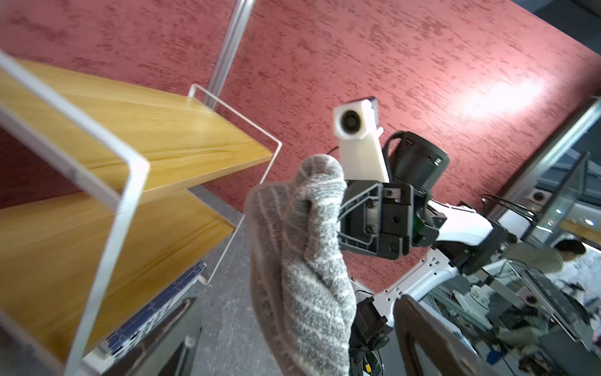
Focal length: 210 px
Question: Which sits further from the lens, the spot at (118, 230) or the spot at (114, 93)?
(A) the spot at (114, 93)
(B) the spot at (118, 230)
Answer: A

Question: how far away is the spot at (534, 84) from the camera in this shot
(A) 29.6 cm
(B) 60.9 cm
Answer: B

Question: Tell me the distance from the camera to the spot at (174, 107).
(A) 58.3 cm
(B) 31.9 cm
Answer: B

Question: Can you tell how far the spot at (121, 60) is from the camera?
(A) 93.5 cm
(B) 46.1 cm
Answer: B

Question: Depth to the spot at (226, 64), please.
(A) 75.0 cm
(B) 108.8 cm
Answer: A

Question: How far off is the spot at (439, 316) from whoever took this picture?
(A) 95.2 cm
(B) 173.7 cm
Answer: A

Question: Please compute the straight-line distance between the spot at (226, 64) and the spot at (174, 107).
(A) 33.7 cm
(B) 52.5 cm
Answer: B

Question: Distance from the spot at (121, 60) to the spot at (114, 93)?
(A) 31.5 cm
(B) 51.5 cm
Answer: A

